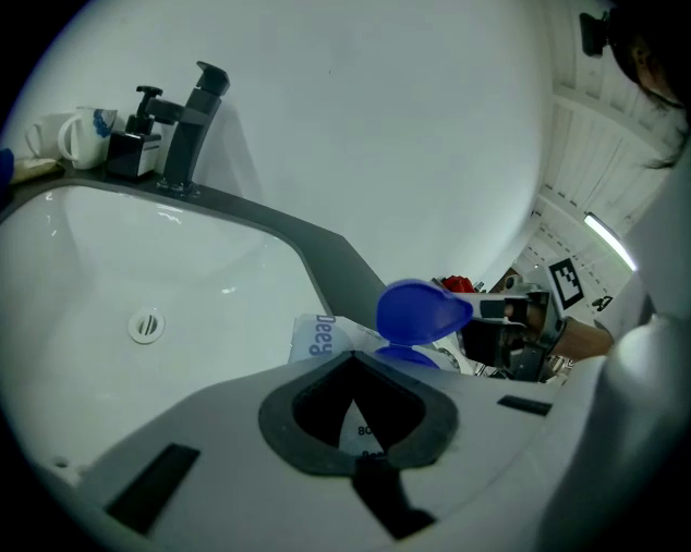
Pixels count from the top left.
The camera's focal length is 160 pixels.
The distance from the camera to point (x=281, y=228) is 29.2 centimeters.
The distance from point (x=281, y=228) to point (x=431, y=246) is 73.5 centimeters.
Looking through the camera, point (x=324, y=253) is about 30.8 centimeters away.
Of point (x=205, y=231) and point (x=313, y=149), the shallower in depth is point (x=205, y=231).
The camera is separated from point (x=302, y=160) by 29.0 centimeters.
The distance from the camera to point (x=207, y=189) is 22.8 centimeters.
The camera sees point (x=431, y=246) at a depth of 77.1 centimeters.
